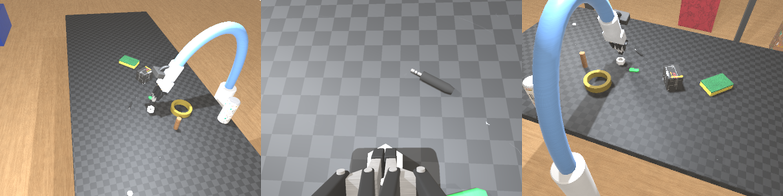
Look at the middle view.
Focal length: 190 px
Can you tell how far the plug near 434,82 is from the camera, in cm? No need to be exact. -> 21cm
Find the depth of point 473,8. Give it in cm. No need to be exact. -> 26cm
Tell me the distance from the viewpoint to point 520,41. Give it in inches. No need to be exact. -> 9in
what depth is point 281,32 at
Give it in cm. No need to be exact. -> 26cm
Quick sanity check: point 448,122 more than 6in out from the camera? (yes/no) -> Yes
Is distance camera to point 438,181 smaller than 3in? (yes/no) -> No
